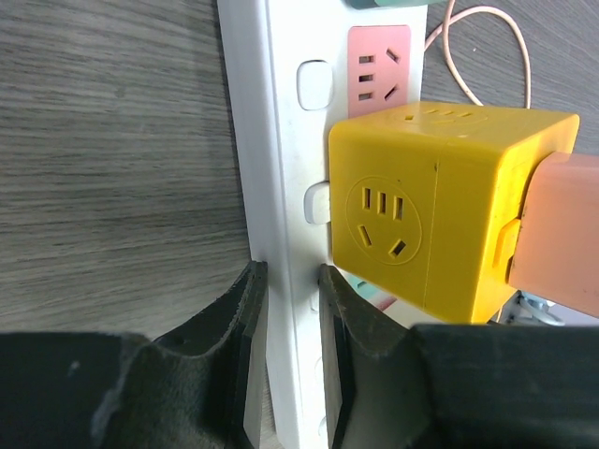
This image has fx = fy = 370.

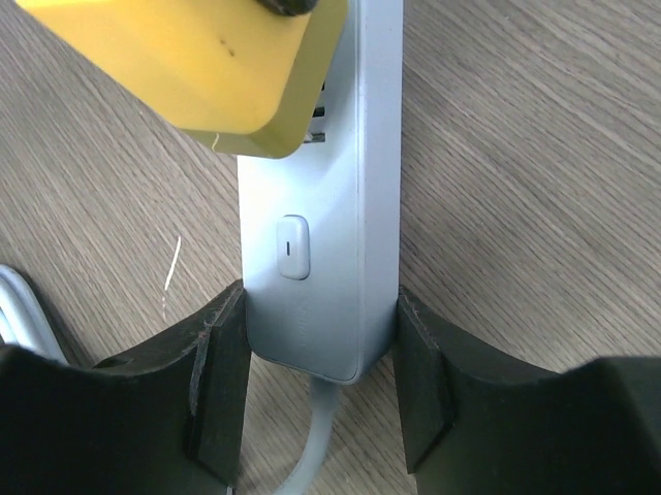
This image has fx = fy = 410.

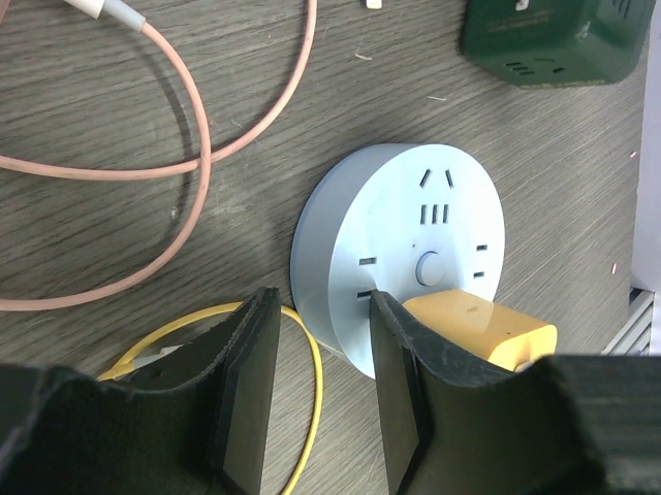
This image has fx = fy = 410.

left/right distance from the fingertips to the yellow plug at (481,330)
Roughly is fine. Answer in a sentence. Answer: The lateral shift required before the jaws line up with the yellow plug at (481,330) is 2 inches right.
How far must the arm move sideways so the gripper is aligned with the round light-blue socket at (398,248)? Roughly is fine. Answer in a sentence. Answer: The TCP must translate sideways to align with the round light-blue socket at (398,248), by 1 inch right.
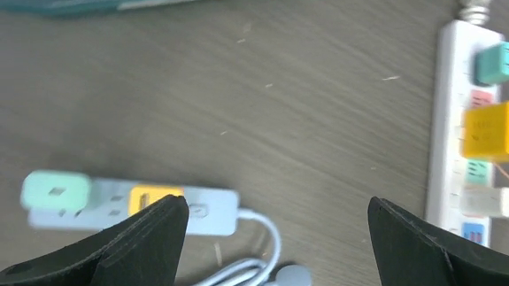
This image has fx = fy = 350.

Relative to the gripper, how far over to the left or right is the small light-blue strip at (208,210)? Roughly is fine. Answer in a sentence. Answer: The side-to-side move that centers the gripper on the small light-blue strip at (208,210) is 3 inches left.
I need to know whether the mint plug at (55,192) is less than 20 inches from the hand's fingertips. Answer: yes
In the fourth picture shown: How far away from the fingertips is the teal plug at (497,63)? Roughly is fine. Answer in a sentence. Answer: The teal plug at (497,63) lies roughly 15 inches from the fingertips.
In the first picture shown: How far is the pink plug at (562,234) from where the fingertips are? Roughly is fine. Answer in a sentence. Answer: The gap from the gripper tips to the pink plug at (562,234) is around 4 inches.
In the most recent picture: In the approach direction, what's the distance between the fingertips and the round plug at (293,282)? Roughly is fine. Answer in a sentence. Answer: The fingertips would draw even with the round plug at (293,282) after a forward move of 2 inches.
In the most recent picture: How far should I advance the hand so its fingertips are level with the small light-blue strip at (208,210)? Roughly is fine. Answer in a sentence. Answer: The approach depth from the fingertips to the small light-blue strip at (208,210) is about 4 inches.
